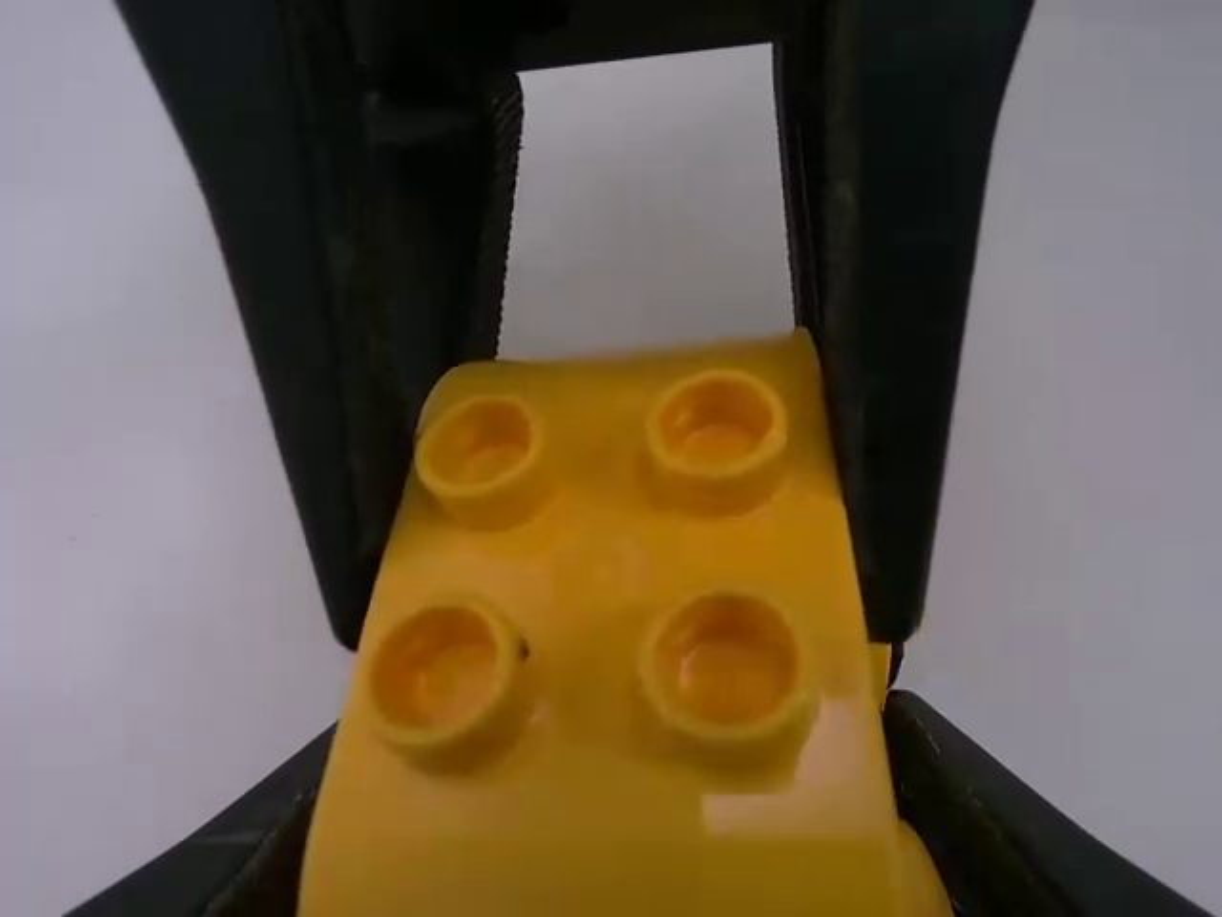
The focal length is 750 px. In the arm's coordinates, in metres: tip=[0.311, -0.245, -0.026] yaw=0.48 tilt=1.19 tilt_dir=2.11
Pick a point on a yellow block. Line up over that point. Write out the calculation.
Yellow block: pixel (527, 791)
Going straight down, the gripper lands at: (645, 771)
Gap right in the image ≈ 0.000 m
Gap up in the image ≈ -0.020 m
Image right, in the arm's axes = (cos(yaw), sin(yaw)) = (cos(0.48), sin(0.48)) = (0.887, 0.462)
Image up, in the arm's axes = (-sin(yaw), cos(yaw)) = (-0.462, 0.887)
Move = gap right × image right + gap up × image up = 0.000 × (0.887, 0.462) + (-0.020) × (-0.462, 0.887) = (0.009, -0.018) m
Goal = tip + move = (0.311, -0.245) + (0.009, -0.018) = (0.320, -0.263) m
Length of the move = √(0.009² + (-0.018)²) = 0.02012 m
Lined up before the move (within 0.02 m)? 0.02012 ≥ 0.02, so no
